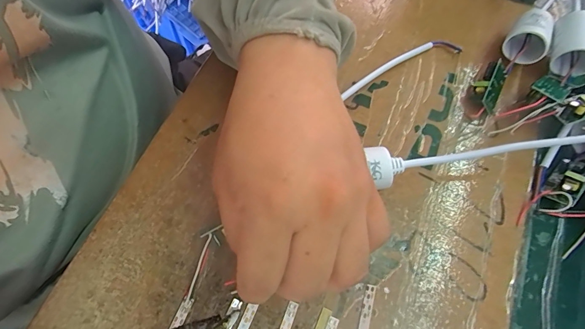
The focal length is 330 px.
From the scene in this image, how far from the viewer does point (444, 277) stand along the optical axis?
0.210m

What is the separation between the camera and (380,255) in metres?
0.216

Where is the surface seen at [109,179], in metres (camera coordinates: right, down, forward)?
(-0.140, 0.011, 0.256)

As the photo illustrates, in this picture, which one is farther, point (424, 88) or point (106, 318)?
point (424, 88)

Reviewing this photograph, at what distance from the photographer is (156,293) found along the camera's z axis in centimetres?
20.5

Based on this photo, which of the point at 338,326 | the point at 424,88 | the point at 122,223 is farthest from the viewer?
the point at 424,88

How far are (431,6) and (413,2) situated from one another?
16 millimetres

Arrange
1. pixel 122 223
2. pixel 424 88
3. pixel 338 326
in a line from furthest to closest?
pixel 424 88 > pixel 122 223 > pixel 338 326

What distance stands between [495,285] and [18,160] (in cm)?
30.5

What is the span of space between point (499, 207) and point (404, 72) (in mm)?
123

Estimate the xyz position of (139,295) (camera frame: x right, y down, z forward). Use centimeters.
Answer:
(-9.4, 8.0, 20.5)

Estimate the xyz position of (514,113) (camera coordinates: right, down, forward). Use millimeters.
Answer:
(155, -35, 232)

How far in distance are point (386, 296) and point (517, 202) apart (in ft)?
0.375

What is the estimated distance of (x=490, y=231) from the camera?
222 mm

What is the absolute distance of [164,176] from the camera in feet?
0.773

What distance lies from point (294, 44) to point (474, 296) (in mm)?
185

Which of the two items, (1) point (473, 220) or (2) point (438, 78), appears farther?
(2) point (438, 78)

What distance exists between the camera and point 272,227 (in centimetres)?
14.3

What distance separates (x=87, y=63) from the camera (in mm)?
226

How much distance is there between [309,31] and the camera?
177 mm

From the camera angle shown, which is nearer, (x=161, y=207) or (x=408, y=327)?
(x=408, y=327)

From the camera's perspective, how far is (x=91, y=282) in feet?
0.676

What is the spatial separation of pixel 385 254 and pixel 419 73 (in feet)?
0.488
